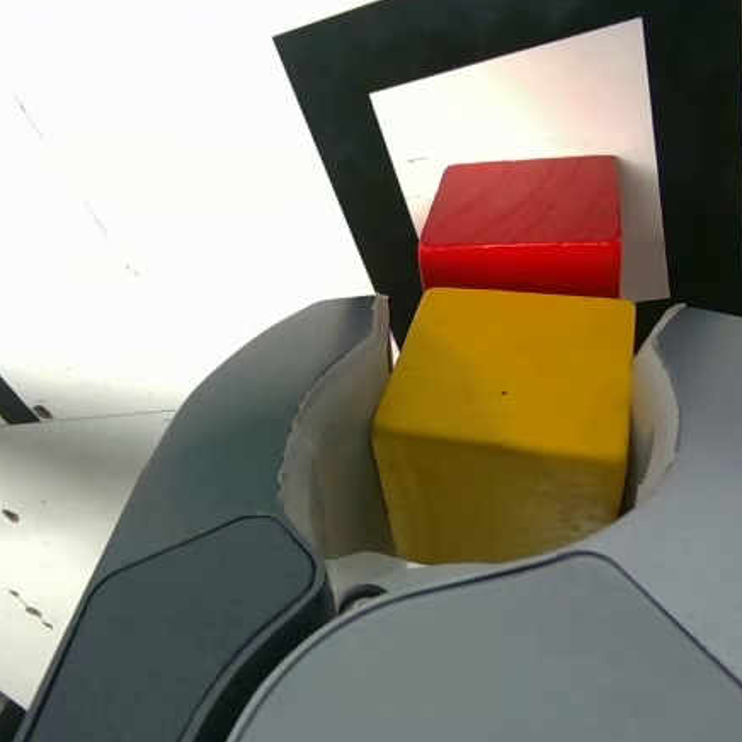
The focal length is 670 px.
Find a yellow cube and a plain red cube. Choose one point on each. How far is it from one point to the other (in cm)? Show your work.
Yellow cube: at (501, 422), depth ≈ 10.3 cm
Plain red cube: at (531, 227), depth ≈ 13.5 cm
Offset in the image plane ≈ 3.9 cm
Depth offset = 13.5 − 10.3 = 3.2 cm
Total distance = √(offset in the image plane² + depth offset²) = √(3.9² + 3.2²) = 5.0 cm
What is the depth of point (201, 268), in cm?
20.5
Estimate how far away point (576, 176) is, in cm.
14.9
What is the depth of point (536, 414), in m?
0.10
